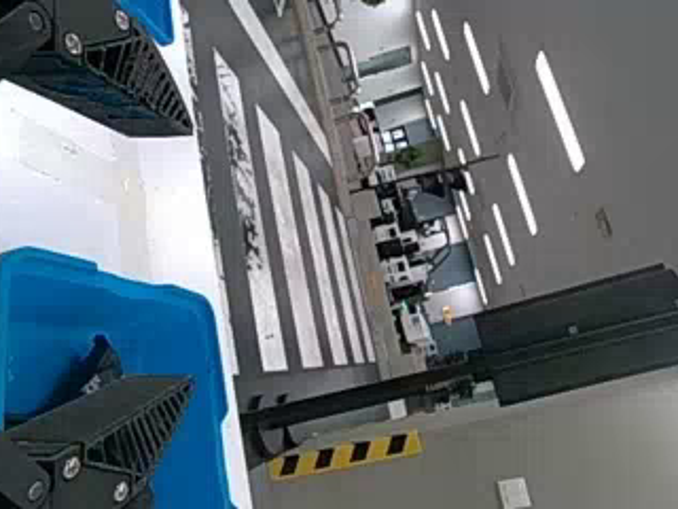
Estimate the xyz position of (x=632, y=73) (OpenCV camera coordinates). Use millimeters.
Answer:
(1993, -1232, 3019)

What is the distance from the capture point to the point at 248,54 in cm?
410.5

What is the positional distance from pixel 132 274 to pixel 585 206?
4.824m

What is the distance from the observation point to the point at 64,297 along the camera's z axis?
33.5 centimetres

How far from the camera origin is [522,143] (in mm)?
6058

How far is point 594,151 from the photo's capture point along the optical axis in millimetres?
3930

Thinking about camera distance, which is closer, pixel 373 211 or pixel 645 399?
pixel 645 399

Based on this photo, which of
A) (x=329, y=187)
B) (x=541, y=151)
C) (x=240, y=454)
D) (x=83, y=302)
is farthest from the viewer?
(x=329, y=187)

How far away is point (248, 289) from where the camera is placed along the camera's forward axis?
9.088 ft

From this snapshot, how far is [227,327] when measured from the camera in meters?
2.381

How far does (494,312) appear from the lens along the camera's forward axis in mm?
1690

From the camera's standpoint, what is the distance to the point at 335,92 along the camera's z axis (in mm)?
7690

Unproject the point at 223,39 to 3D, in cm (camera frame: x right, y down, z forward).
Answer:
(-88.8, -166.0, 356.0)

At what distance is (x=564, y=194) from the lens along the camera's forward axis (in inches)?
196.50

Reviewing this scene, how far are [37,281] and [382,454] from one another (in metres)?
2.234

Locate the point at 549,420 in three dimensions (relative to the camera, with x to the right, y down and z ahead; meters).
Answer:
(0.986, 0.779, 2.108)

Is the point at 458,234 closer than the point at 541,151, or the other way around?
the point at 541,151

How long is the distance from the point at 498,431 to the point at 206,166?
6.755ft

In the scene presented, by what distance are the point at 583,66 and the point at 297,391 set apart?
3446mm

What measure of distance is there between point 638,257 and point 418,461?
2.684 meters

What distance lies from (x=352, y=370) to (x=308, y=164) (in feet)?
7.863

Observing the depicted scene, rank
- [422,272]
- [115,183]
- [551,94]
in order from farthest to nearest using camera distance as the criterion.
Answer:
[422,272] > [551,94] > [115,183]

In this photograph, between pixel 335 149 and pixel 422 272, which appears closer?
pixel 335 149
